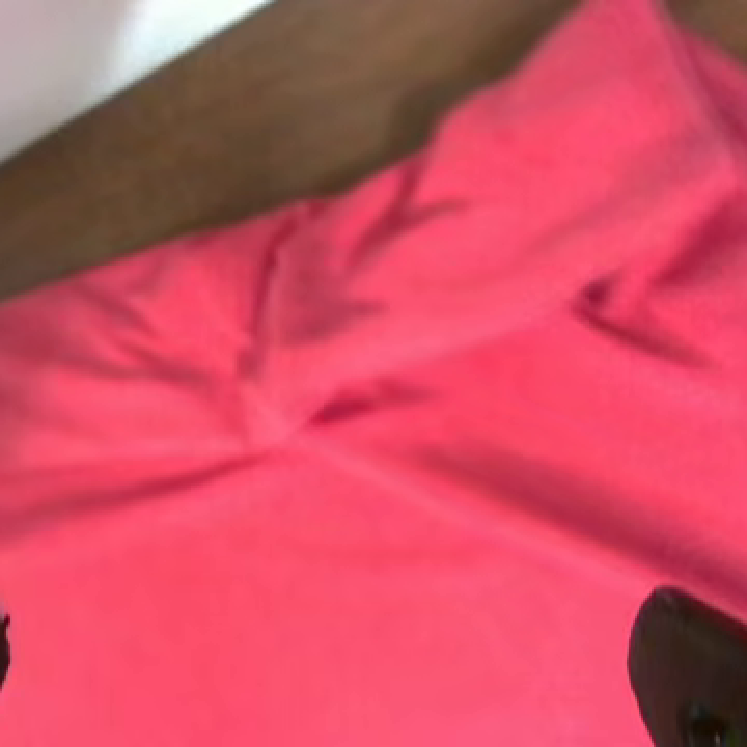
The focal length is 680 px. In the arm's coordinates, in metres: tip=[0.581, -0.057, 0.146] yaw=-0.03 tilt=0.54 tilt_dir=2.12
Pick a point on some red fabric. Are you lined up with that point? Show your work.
Red fabric: at (326, 459)
Where the gripper would land: (451, 479)
Error right in the image ≈ -0.045 m
Error up in the image ≈ 0.005 m
Image right, in the arm's axes = (cos(yaw), sin(yaw)) = (cos(-0.03), sin(-0.03)) = (1.000, -0.030)
Image up, in the arm's axes = (-sin(yaw), cos(yaw)) = (0.030, 1.000)
Move = error right × image right + error up × image up = -0.045 × (1.000, -0.030) + 0.005 × (0.030, 1.000) = (-0.045, 0.006) m
Goal = tip + move = (0.581, -0.057) + (-0.045, 0.006) = (0.536, -0.051) m
Length of the move = √((-0.045)² + 0.006²) = 0.045 m
Lined up (within 0.02 m)? 0.045 ≥ 0.02, so no
